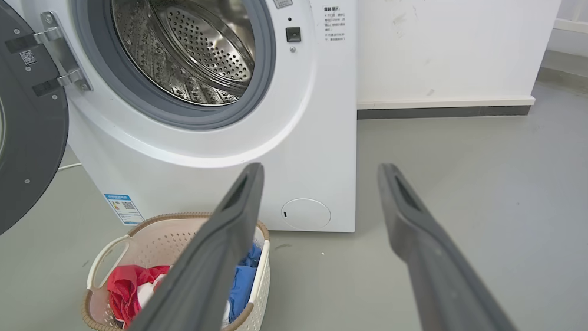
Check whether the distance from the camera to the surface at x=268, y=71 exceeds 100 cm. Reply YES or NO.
NO.
